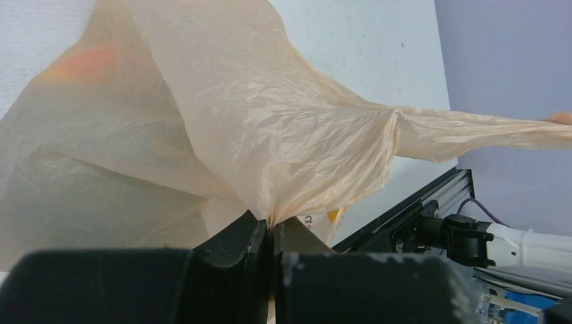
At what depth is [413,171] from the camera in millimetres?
640

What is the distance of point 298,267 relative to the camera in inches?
1.26

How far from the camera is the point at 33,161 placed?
0.831 feet

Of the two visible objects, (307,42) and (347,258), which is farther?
(307,42)

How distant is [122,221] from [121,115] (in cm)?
10.5

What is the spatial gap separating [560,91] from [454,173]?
278 millimetres

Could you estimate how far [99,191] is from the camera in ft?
0.92

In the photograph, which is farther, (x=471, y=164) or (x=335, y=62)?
(x=471, y=164)

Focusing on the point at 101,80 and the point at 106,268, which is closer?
the point at 106,268

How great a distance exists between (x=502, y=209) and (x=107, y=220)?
0.90 m

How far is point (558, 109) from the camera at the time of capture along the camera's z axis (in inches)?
24.69

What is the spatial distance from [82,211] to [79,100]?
104 millimetres

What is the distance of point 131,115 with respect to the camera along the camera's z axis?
11.04 inches

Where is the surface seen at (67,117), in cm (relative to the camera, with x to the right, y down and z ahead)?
(-19.9, -4.4, 26.4)

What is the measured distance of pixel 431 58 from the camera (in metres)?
0.70

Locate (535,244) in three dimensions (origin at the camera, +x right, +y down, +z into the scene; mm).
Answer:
(396, 124, 455)

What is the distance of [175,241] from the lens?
31.0cm

